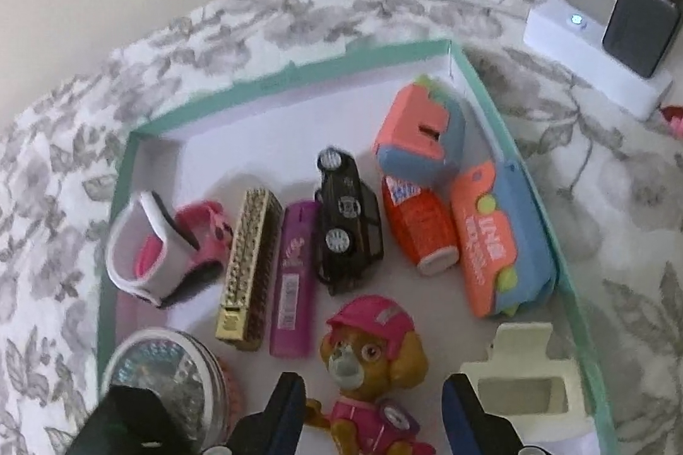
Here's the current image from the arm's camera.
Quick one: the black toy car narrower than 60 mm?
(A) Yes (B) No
A
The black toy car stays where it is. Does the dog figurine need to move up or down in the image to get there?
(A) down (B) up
B
